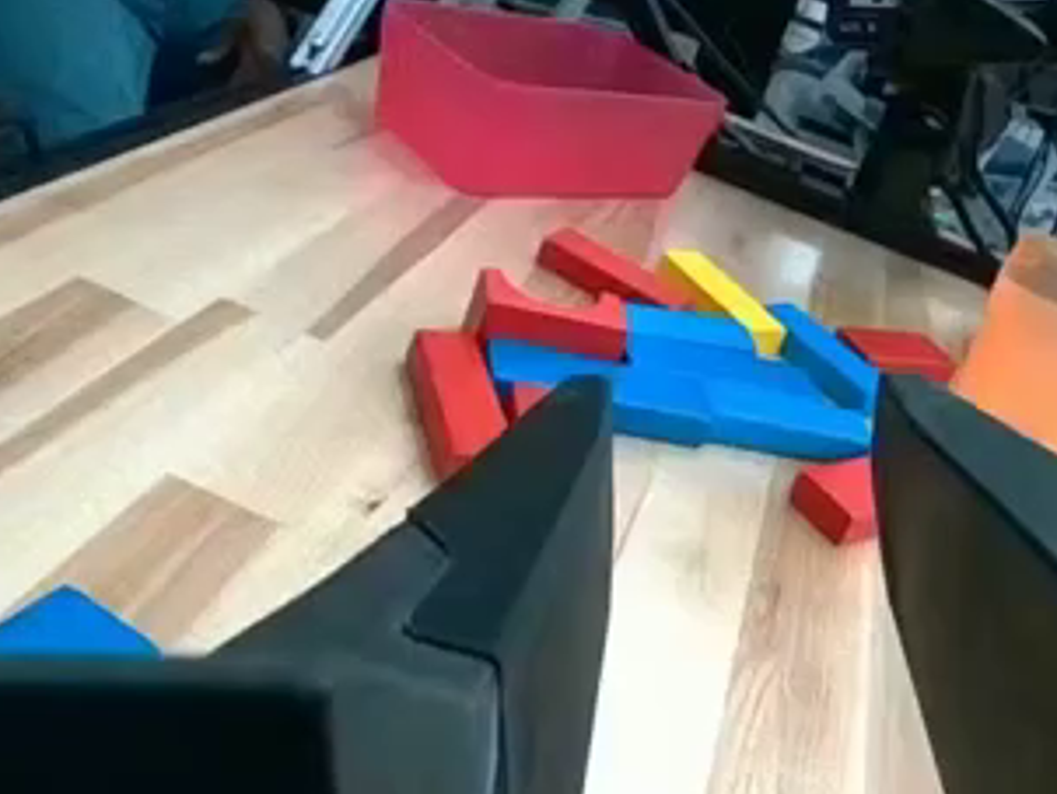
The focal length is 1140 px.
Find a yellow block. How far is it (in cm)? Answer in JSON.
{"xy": [719, 295], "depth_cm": 55.6}
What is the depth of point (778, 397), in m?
0.48
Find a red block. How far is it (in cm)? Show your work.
Location: (579, 260)
Endpoints: (546, 242), (667, 306)
Apparent span = √((667 - 546)² + (306 - 242)²) = 137 px
True span ≈ 6.7 cm
Depth = focal length · true span / apparent span = 1140 · 6.7 / 137 = 55.8 cm
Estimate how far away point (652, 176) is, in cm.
68.2
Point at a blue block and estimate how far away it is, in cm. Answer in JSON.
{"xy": [64, 627], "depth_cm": 24.6}
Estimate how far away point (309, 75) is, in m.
0.69
